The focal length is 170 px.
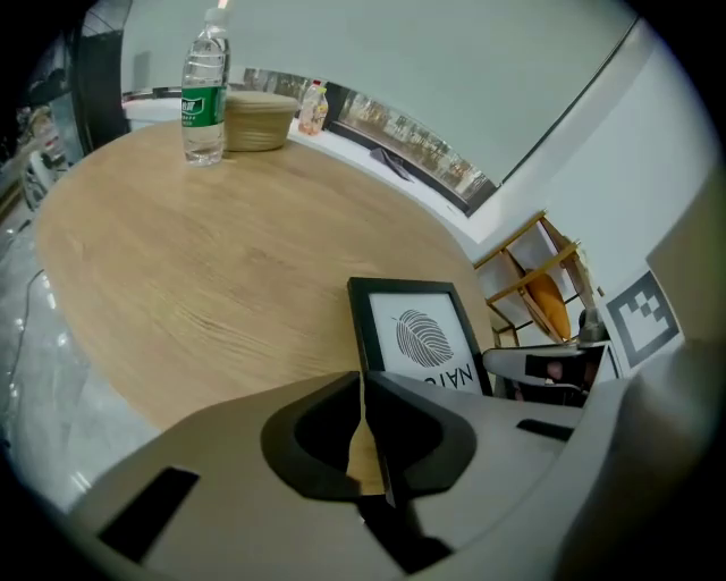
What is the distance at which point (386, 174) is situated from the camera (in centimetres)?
68.3

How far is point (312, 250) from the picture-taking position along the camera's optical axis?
18.6 centimetres

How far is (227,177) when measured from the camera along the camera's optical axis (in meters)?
0.183

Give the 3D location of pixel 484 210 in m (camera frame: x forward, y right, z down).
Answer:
(0.850, 0.720, -0.470)

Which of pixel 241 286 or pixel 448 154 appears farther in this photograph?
pixel 448 154

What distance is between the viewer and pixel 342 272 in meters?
0.188

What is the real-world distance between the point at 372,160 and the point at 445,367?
0.902 metres

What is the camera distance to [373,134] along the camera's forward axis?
798 mm

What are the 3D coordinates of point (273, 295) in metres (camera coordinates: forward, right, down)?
(0.141, -0.080, 0.006)

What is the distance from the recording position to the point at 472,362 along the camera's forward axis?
0.171 m

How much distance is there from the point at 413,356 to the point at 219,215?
25.6 cm

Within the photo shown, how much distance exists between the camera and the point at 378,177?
0.635m

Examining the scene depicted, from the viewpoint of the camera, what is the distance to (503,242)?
736 mm

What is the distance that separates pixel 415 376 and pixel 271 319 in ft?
0.437

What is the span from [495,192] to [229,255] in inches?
48.35

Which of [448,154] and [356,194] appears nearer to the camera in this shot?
[356,194]

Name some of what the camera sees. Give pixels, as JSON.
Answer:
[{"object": "round wooden stand", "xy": [258, 119]}, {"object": "water bottle", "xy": [204, 97]}]

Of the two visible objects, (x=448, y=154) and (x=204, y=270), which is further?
(x=448, y=154)
